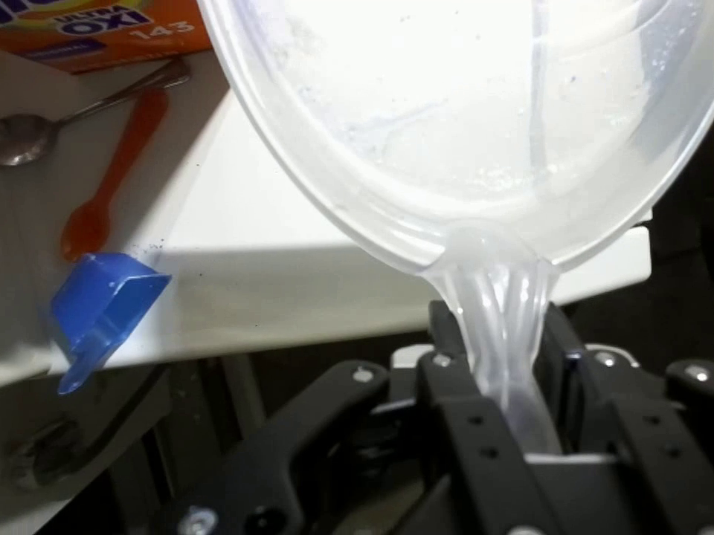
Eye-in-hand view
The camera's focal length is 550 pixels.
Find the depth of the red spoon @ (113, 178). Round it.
47 cm
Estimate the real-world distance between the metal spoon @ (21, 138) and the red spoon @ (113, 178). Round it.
8 cm
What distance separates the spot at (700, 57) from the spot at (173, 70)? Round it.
39 cm
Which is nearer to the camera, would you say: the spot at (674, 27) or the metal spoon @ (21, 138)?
The spot at (674, 27)
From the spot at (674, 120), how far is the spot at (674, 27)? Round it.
3 cm
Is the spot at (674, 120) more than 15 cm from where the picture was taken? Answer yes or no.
Yes
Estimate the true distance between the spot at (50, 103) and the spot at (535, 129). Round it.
42 cm
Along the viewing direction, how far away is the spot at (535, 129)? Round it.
21 cm
